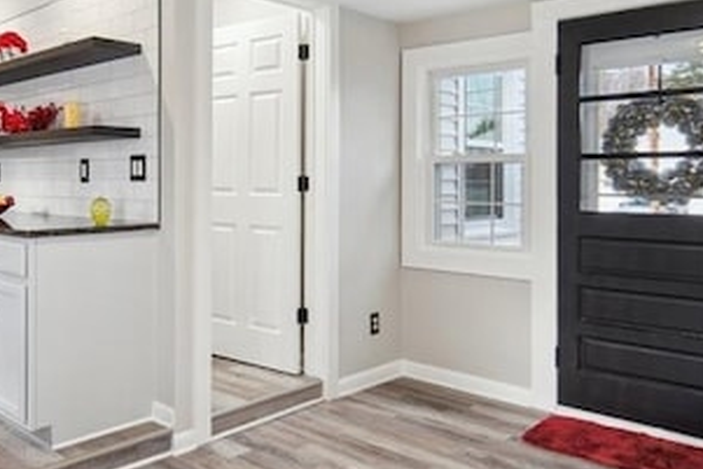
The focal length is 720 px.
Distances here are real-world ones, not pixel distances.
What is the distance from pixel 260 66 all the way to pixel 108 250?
1674mm

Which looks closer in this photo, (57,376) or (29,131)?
(57,376)

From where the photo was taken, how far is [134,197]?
356 centimetres

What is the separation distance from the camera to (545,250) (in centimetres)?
410

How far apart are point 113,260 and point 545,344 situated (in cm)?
235

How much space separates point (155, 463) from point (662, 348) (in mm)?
2474

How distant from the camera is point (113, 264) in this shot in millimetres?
3247

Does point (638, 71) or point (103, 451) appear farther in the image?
point (638, 71)

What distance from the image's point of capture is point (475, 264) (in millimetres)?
4399

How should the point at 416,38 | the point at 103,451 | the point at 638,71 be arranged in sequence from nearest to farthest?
the point at 103,451
the point at 638,71
the point at 416,38

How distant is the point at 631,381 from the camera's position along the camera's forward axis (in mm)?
3900

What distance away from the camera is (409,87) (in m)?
4.59

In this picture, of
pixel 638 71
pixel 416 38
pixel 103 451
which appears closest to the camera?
pixel 103 451

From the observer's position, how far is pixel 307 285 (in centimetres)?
426

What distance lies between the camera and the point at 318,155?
413 centimetres

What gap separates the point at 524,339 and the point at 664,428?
781 mm

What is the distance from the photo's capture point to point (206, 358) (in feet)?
11.2

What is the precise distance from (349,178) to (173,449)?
1.81 meters

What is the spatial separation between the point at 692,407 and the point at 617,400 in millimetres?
336

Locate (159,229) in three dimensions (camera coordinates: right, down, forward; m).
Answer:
(-0.93, -0.02, 3.41)

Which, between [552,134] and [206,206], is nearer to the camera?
[206,206]

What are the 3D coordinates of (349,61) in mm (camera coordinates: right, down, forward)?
(-28, -1016, 4211)

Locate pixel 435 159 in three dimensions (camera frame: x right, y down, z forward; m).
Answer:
(0.50, -0.47, 4.58)
